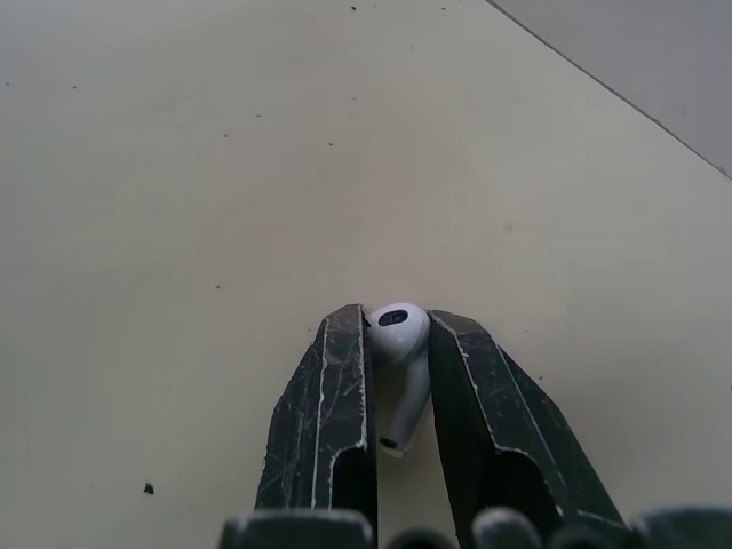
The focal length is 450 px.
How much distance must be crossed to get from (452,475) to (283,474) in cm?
3.1

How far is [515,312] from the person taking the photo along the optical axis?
107 mm

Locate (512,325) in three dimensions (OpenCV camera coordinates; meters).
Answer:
(0.034, 0.012, 0.105)

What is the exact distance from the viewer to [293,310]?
106 millimetres

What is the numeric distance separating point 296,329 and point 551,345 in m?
0.060

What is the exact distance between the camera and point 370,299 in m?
0.106

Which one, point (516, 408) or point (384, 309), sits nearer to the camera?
point (516, 408)

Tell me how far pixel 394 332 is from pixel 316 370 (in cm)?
2.5

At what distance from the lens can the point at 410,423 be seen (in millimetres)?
92

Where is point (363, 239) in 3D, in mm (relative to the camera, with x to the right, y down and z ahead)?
(-1, -9, 115)

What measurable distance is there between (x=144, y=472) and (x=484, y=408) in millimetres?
72

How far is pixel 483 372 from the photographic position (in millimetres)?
71

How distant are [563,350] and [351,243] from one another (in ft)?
0.187

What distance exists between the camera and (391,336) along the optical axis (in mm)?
92

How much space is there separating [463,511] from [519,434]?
1.7cm

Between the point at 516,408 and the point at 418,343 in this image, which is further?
the point at 418,343

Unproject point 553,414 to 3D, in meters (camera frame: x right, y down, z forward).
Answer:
(0.027, 0.020, 0.064)

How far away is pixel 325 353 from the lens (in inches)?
2.94

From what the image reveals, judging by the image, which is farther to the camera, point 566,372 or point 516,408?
point 566,372

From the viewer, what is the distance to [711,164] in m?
0.133

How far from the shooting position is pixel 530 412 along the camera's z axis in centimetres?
6.5
